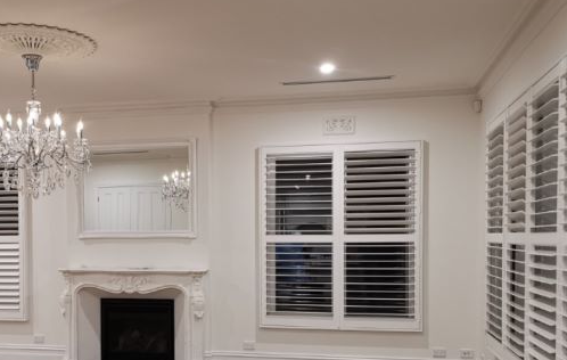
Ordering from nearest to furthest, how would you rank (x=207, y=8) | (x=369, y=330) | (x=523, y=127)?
(x=207, y=8), (x=523, y=127), (x=369, y=330)

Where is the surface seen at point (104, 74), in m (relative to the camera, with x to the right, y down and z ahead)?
(-1.49, -0.88, 4.89)

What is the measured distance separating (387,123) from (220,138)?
1.70m

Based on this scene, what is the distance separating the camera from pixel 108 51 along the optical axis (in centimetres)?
423

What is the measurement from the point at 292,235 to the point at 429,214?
136cm

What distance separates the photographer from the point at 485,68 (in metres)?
5.06

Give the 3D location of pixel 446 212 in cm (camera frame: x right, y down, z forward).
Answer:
(157, 31, 588)

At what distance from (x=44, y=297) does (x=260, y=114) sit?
3.07 metres

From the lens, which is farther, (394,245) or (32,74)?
(394,245)

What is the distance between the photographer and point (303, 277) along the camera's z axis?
6.03 meters

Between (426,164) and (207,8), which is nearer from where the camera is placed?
(207,8)

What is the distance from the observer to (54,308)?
20.8 ft

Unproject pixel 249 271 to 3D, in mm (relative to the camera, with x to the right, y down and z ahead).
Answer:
(-348, 942, 6122)

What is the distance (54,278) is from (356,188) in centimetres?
338

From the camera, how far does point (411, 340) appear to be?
5.88m

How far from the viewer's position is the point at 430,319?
19.3ft

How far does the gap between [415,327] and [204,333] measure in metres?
2.08

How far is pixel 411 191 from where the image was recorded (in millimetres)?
5887

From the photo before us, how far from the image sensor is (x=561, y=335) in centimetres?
309

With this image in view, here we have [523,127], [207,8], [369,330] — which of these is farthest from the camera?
[369,330]

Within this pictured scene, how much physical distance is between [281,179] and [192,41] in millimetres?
2339

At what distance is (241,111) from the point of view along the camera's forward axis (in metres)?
6.18
